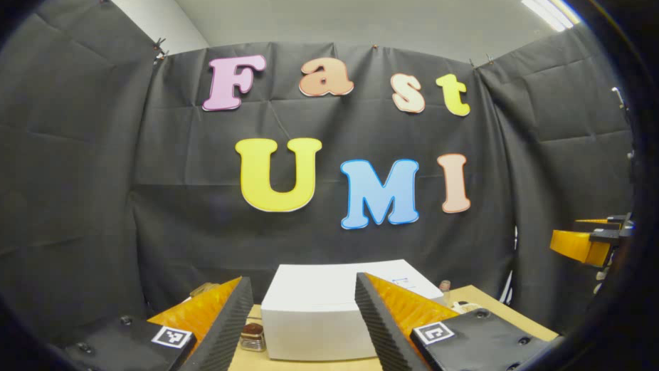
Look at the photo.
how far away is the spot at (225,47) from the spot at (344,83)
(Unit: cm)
approximately 70.3 cm

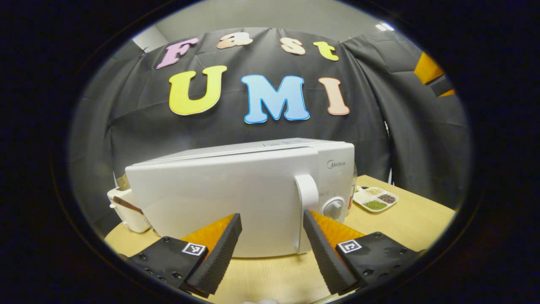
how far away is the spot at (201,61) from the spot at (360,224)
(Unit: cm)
approximately 116.7 cm

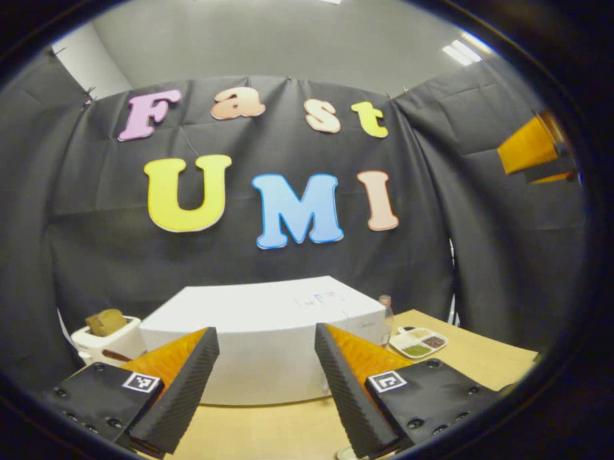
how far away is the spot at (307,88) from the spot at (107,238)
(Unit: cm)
approximately 130.0 cm

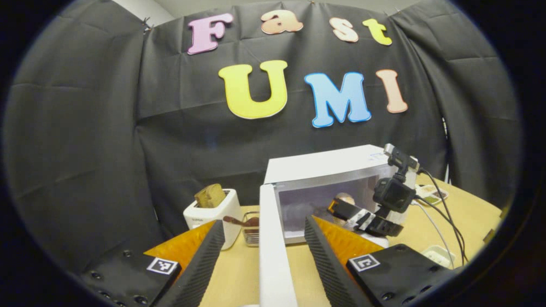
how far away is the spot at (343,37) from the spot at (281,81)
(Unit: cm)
approximately 59.0 cm

